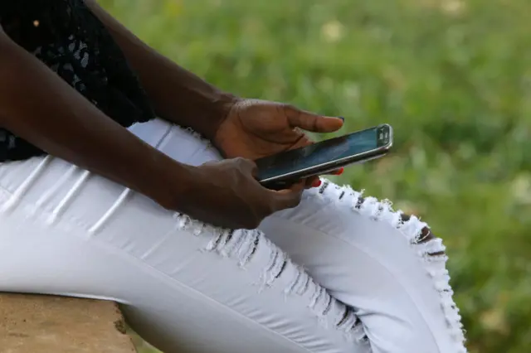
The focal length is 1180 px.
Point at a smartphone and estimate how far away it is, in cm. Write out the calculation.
Location: (323, 157)
Endpoints: (257, 176), (392, 135)
Apparent size = sqrt((392 - 257)^2 + (176 - 135)^2) = 141 px
Real size: about 13.3 cm
Distance from the camera = focal length * real size / apparent size = 1180 * 13.3 / 141 = 111.3 cm
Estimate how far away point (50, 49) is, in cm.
105.6
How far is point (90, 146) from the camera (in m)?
1.00
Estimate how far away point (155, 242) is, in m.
1.04
